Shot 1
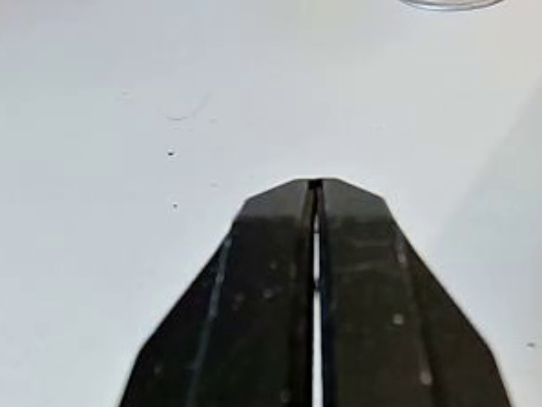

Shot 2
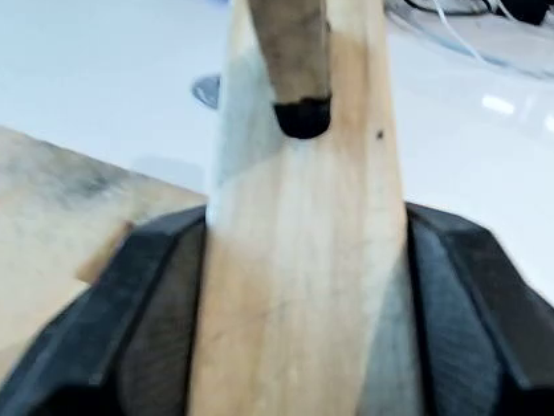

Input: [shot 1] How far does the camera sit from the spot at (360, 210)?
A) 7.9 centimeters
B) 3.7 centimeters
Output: A)
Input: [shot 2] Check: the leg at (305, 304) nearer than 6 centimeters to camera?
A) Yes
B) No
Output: B)
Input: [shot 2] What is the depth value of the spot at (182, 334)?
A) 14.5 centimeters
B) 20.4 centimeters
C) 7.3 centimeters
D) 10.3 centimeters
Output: C)
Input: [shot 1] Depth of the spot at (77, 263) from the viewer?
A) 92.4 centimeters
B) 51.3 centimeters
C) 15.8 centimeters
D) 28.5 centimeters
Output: C)
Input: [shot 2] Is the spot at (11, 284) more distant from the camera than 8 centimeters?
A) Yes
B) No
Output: A)
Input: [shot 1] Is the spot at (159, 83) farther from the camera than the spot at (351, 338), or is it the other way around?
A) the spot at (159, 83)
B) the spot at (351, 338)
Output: A)
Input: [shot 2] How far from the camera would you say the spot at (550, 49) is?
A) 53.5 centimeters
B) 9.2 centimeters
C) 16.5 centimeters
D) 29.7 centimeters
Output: A)
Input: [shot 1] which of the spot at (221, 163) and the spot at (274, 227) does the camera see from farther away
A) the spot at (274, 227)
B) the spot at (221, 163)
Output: B)
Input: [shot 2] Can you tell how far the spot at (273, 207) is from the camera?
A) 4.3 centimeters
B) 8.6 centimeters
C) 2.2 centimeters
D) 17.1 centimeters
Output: B)
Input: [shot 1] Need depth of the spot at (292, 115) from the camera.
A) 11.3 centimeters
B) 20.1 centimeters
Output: B)
